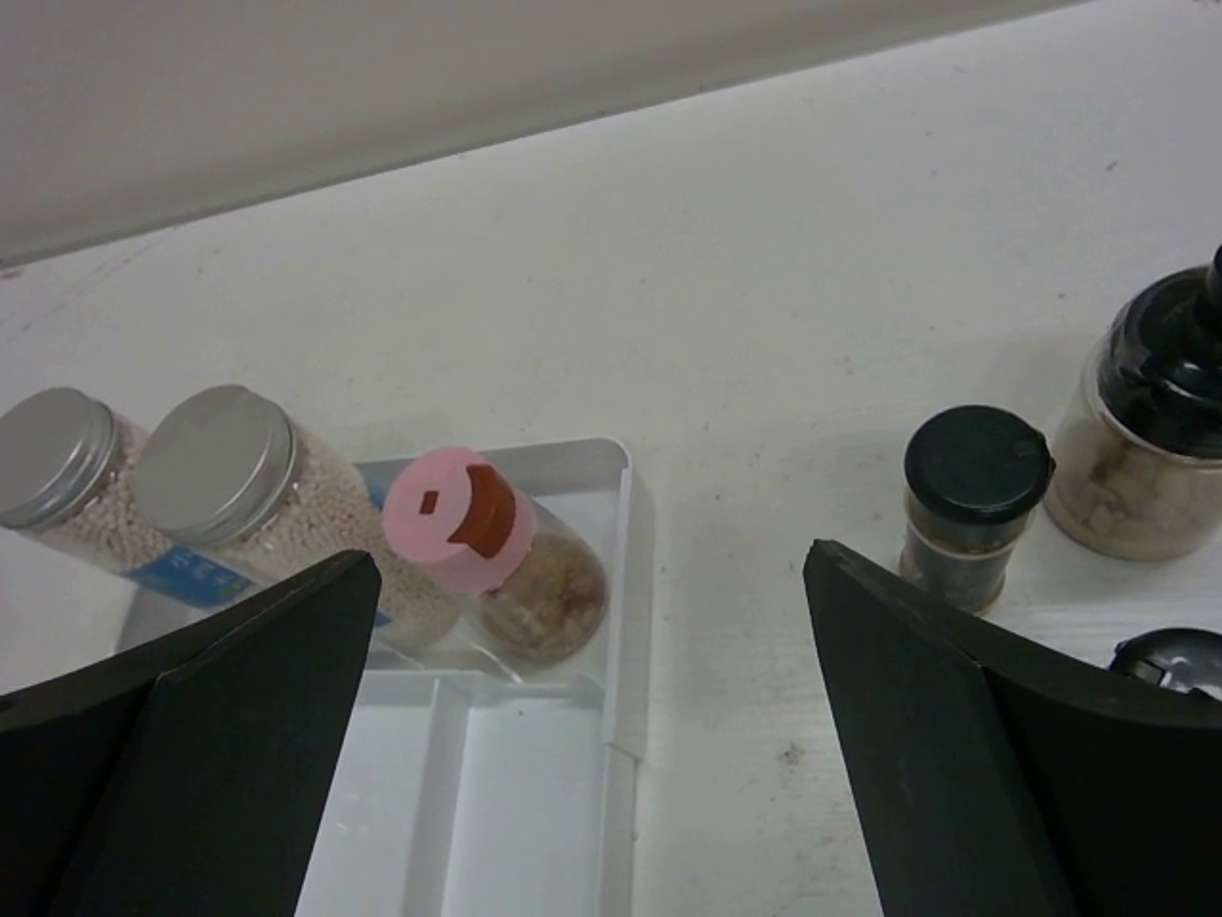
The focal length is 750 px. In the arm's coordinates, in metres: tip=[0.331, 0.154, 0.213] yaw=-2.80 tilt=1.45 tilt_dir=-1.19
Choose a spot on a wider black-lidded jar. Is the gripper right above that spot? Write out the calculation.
Wider black-lidded jar: at (1156, 409)
Spot straight below the gripper: (748, 755)
Error right in the picture: about 0.146 m
Error up in the picture: about 0.068 m
Picture right, in the arm's axes = (cos(yaw), sin(yaw)) = (cos(-2.80), sin(-2.80)) = (-0.942, -0.335)
Picture up, in the arm's axes = (-sin(yaw), cos(yaw)) = (0.335, -0.942)
Move = error right * picture right + error up * picture up = 0.146 * (-0.942, -0.335) + 0.068 * (0.335, -0.942) = (-0.115, -0.113) m
New position = tip + move = (0.331, 0.154) + (-0.115, -0.113) = (0.216, 0.041) m
Length of the move = sqrt((-0.115)^2 + (-0.113)^2) = 0.161 m
Lined up (within 0.02 m)? 0.161 >= 0.02, so no
